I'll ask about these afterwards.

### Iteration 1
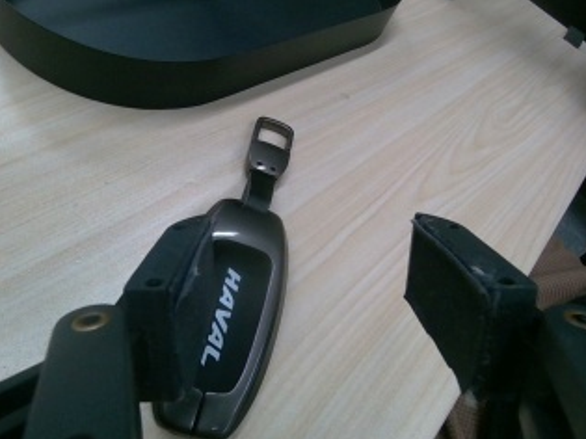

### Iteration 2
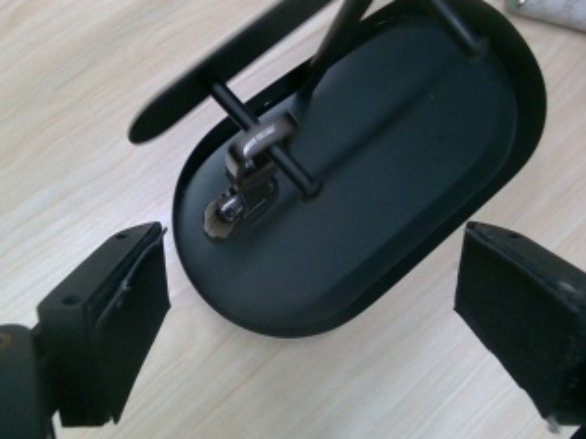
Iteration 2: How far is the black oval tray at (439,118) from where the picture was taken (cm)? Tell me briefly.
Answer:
31.5 centimeters from the camera.
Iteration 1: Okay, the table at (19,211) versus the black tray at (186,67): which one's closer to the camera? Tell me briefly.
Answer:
The table, it seems.
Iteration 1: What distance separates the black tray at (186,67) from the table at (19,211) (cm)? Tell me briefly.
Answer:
About 9.4 centimeters.
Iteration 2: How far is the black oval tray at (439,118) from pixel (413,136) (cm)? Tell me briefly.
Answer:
Roughly 2.7 centimeters.
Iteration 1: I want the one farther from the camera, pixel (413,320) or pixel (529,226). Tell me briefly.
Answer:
Probably pixel (529,226).
